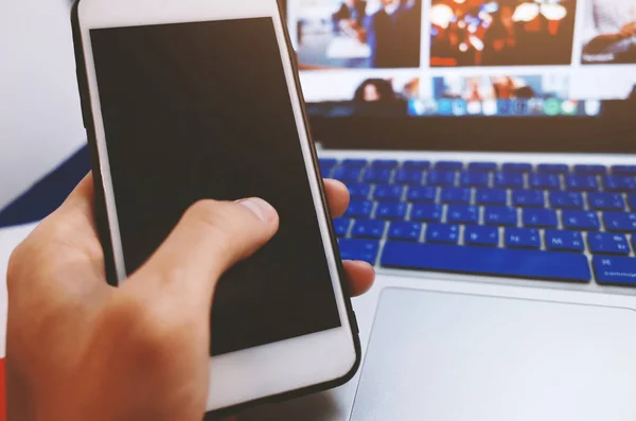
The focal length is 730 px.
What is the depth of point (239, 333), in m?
0.232
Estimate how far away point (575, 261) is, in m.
0.301
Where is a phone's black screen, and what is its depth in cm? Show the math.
Pixel: (221, 155)
Opposite edges: (151, 28), (294, 336)
Size in pixels = √((294 − 151)² + (336 − 28)²) = 340 px
True size ≈ 11.6 cm
Distance from the camera = focal length × true size ÷ size in pixels = 730 × 11.6 ÷ 340 = 24.9 cm
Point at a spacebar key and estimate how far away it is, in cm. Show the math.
Pixel: (487, 261)
Opposite edges: (383, 252), (590, 272)
Size in pixels = √((590 − 383)² + (272 − 252)²) = 208 px
True size ≈ 8.8 cm
Distance from the camera = focal length × true size ÷ size in pixels = 730 × 8.8 ÷ 208 = 30.9 cm
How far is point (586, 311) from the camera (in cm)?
28.1
